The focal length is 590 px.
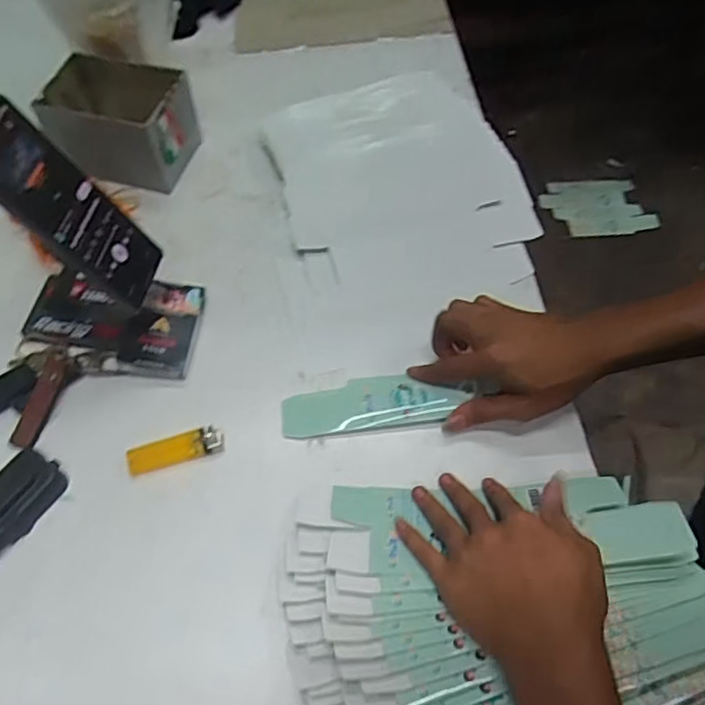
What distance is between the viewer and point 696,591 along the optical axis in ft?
1.28

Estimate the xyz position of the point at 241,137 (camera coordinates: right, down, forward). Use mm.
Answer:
(-127, -237, 709)

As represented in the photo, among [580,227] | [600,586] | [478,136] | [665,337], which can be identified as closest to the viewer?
[600,586]

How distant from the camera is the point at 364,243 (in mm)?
625

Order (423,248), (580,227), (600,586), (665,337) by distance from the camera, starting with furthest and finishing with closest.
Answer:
1. (580,227)
2. (423,248)
3. (665,337)
4. (600,586)

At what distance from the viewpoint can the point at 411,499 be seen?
46.2 cm

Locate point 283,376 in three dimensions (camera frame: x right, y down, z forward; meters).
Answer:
(-0.065, 0.024, 0.546)

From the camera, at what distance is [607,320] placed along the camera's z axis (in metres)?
0.47

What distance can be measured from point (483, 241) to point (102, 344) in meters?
0.39

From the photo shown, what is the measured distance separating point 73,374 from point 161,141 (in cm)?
27.5

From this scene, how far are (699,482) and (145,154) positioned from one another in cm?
62.6

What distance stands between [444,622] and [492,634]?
3.5 centimetres

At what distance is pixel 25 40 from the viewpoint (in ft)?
3.38

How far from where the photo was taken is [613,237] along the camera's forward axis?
161.7 cm

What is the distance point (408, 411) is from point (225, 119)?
1.444 ft

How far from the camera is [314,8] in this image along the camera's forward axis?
909 millimetres

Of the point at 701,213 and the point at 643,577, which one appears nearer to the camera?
the point at 643,577

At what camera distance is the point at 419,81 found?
752mm

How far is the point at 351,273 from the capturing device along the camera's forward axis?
61.0cm

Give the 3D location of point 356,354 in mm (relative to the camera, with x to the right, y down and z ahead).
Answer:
(3, 5, 560)

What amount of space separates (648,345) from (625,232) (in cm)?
129.8

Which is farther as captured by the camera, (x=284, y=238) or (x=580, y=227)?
(x=580, y=227)

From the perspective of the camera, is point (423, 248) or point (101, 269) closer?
point (101, 269)
